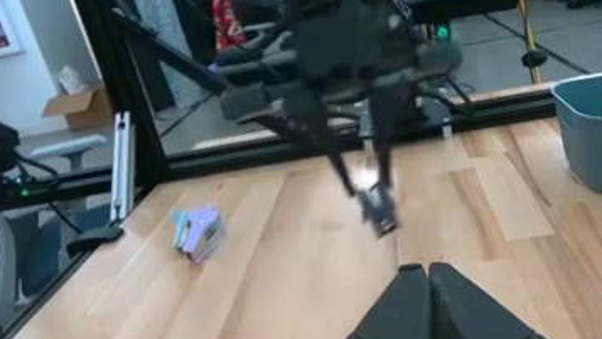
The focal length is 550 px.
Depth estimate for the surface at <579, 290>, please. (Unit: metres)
0.357 m
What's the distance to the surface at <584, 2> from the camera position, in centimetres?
418.5 cm
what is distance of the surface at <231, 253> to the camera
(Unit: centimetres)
55.1 cm
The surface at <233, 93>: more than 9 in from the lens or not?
Yes
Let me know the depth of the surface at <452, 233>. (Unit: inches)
18.8 in
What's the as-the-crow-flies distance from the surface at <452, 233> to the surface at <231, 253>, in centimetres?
21.7 cm
